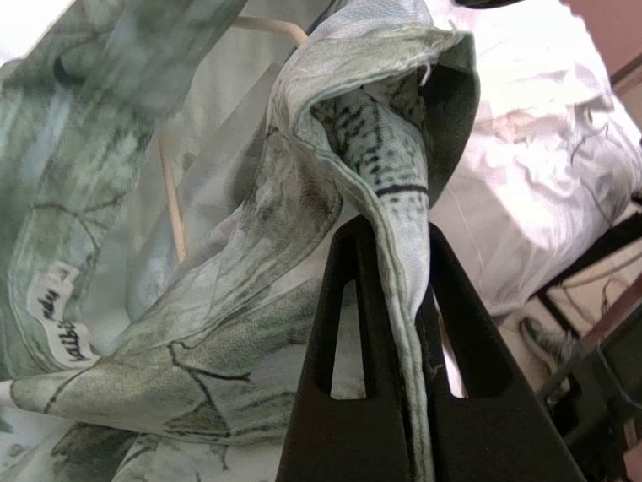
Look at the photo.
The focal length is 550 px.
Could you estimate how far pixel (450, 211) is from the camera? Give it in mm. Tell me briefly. Measured from the camera, pixel (450, 211) is 1072 mm away.
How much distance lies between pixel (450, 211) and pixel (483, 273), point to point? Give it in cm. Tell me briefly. distance from pixel (450, 211) to pixel (483, 273) is roughly 14.1 cm
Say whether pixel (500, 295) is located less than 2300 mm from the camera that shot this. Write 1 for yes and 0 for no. 1
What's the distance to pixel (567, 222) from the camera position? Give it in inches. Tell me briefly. The camera is separated from pixel (567, 222) by 42.2 in.
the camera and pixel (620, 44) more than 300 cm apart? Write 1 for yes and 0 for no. 0
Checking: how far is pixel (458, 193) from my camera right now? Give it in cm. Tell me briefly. The camera is separated from pixel (458, 193) by 105.1 cm.
